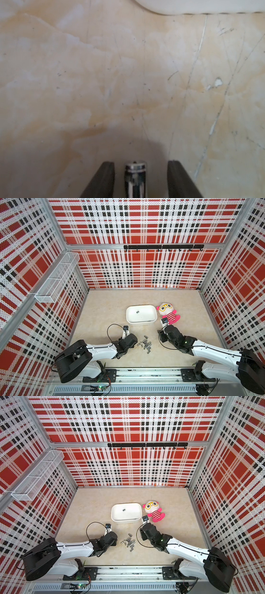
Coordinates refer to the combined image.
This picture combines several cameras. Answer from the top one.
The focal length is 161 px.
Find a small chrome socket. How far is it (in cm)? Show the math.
Position in the image: (136, 185)
Edge pixels: (124, 185), (145, 185)
Size in pixels = 145 - 124 = 21 px
Actual size ~ 1.2 cm
Distance = focal length * actual size / size in pixels = 161 * 1.2 / 21 = 9.2 cm
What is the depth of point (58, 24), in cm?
12.3
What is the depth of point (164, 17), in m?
0.134
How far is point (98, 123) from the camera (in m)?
0.107
